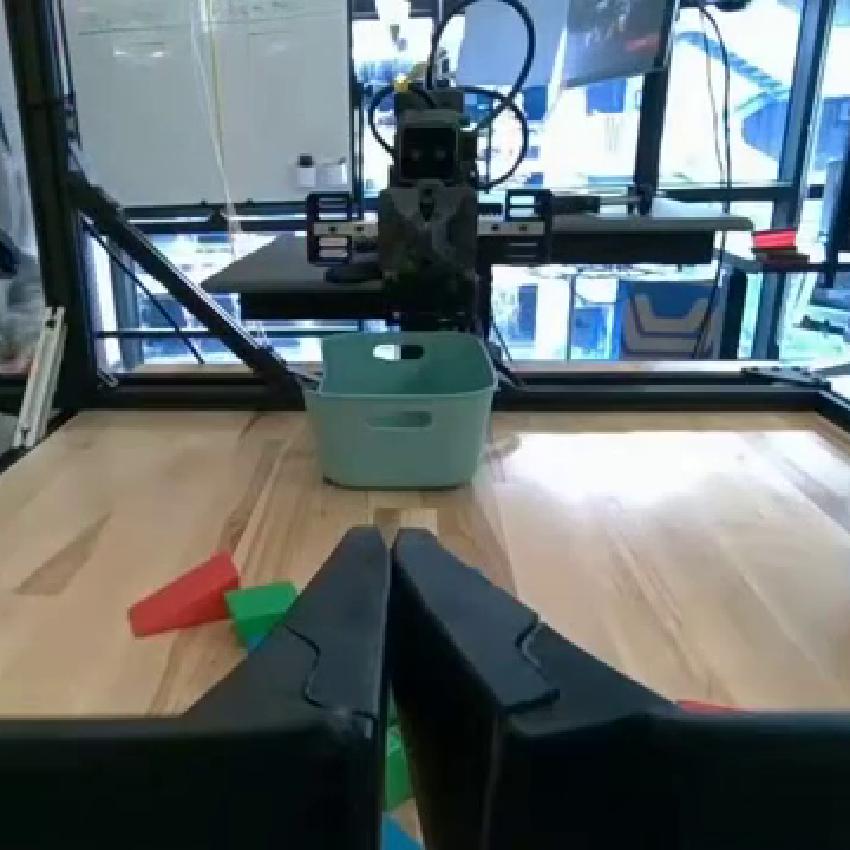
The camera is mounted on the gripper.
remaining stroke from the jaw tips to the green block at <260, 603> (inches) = 10
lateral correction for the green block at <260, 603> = left
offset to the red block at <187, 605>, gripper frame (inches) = left by 3 / down by 7 / forward by 11
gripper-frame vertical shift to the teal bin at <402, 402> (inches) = down by 5
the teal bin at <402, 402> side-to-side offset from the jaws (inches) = right by 2
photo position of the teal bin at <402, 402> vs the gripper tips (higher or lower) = higher
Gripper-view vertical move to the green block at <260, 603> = down
